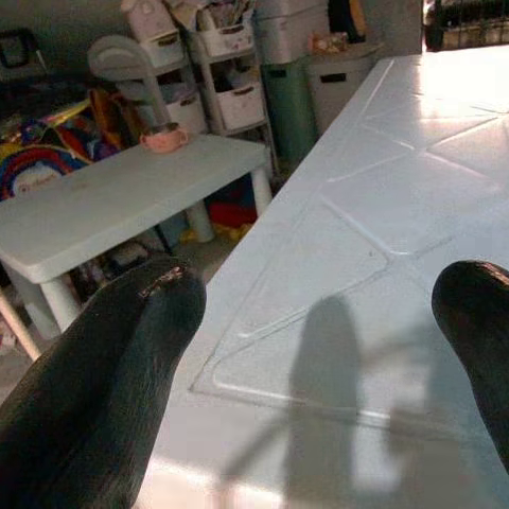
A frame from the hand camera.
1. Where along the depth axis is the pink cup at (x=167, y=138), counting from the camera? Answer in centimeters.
118.6cm
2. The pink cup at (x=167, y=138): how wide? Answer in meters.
0.075m
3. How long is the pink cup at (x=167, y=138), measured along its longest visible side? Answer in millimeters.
129mm
